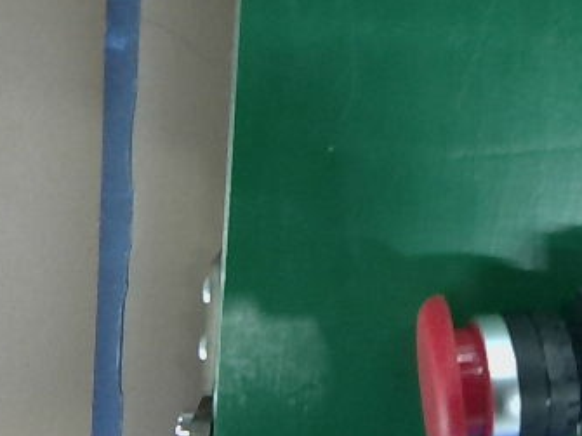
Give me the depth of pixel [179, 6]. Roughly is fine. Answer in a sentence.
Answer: From the lens, pixel [179, 6] is about 26 centimetres away.
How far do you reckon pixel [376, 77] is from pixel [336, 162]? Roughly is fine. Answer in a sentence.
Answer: Measured point to point, pixel [376, 77] and pixel [336, 162] are 2 centimetres apart.
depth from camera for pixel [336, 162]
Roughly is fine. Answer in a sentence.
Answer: In camera coordinates, pixel [336, 162] has a depth of 19 centimetres.
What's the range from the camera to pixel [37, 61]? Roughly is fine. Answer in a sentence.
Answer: The distance from the camera to pixel [37, 61] is 27 centimetres.
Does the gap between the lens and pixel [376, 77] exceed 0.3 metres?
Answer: Nope.
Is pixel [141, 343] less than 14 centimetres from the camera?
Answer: Nope.
